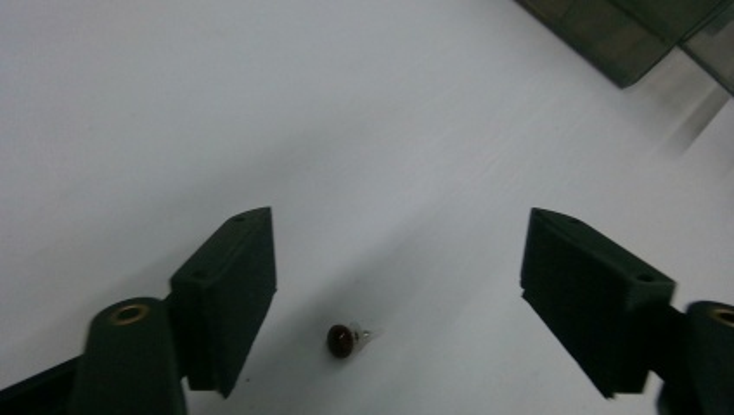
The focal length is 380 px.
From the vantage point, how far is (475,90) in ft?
0.72

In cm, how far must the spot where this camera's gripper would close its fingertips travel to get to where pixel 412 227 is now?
5.8

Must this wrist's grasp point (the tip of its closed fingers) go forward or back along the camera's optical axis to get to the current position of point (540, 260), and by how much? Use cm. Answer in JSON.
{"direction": "back", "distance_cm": 2.3}

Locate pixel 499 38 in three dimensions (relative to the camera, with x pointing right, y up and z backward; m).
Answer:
(0.086, 0.111, -0.245)

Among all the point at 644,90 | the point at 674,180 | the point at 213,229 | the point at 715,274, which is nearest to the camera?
the point at 213,229

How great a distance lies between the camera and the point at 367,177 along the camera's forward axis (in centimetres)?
17.7

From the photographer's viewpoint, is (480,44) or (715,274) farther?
(480,44)

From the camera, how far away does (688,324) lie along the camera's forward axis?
6.3 centimetres

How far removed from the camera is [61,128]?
0.16 metres

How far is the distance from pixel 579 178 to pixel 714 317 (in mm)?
157

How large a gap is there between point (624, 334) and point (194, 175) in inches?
6.12

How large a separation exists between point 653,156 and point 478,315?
162 millimetres

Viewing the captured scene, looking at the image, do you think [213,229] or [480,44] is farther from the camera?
[480,44]

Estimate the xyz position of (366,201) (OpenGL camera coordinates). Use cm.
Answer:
(-0.1, 0.3, -17.1)

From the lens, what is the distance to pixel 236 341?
7.4cm

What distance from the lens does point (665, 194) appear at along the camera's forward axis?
0.21 m

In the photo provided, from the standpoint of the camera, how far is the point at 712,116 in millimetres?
256

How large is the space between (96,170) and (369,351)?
13.2 centimetres

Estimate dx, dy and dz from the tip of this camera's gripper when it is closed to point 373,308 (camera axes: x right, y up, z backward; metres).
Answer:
(-0.007, -0.033, -0.037)

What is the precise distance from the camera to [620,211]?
0.20 metres

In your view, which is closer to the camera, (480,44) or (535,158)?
(535,158)

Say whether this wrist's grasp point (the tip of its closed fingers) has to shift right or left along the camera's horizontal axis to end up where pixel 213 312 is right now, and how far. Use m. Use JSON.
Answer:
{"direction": "left", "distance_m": 0.037}

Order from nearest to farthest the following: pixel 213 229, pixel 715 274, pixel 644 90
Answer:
pixel 213 229
pixel 715 274
pixel 644 90

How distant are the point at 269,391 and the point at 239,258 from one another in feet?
0.25

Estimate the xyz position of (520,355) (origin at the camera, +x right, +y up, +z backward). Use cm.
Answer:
(6.3, -6.1, -15.5)

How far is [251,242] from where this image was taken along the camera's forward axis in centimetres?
8.3

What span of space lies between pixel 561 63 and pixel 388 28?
0.388ft
